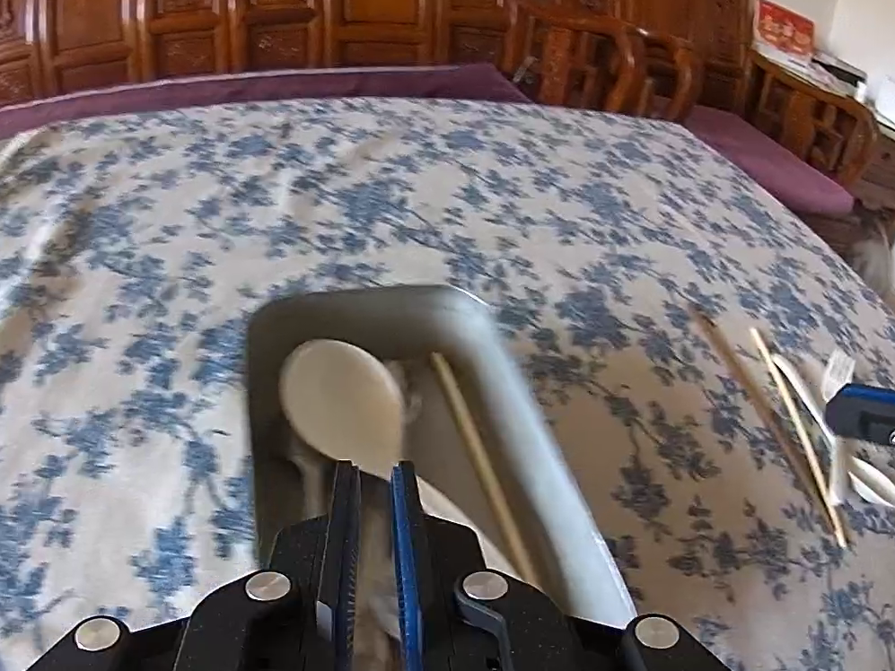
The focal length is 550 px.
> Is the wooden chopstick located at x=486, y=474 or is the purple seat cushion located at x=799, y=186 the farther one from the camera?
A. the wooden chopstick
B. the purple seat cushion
B. the purple seat cushion
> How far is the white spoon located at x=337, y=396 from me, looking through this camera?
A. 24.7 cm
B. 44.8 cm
A. 24.7 cm
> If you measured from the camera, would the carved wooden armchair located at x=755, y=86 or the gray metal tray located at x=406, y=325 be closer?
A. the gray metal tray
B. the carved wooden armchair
A. the gray metal tray
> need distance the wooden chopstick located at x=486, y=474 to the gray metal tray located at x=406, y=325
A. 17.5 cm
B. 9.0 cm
B. 9.0 cm
